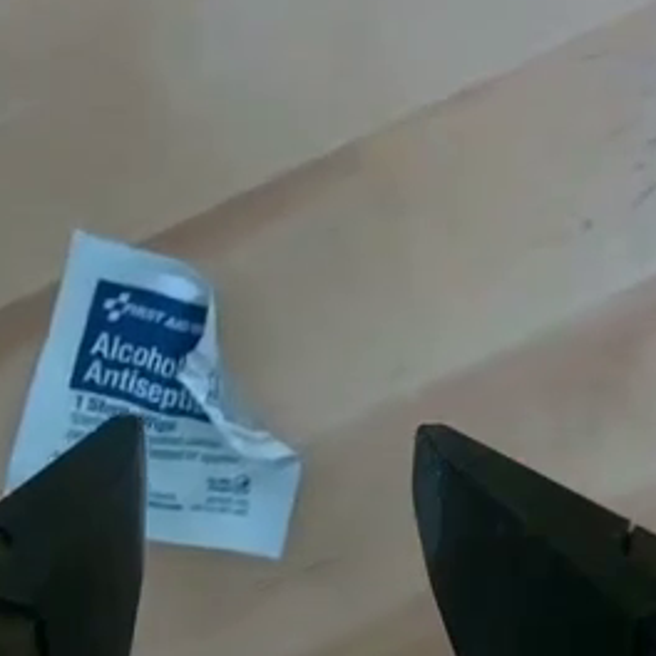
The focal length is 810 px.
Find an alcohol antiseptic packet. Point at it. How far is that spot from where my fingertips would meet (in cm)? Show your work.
Where the fingertips would meet: pixel (290, 456), depth: about 11.0 cm
Alcohol antiseptic packet: pixel (150, 398), depth: about 13.2 cm
Ahead = object depth - fingertip depth = 13.2 - 11.0 = 2.2 cm
Right of the fingertips: about -2.1 cm
Down from the fingertips: about -0.5 cm
Distance = sqrt(ahead^2 + right^2 + down^2) = sqrt(2.2^2 + (-2.1)^2 + (-0.5)^2) = 3.1 cm
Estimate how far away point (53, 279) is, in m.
0.125
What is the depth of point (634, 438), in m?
0.158
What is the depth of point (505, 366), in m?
0.146
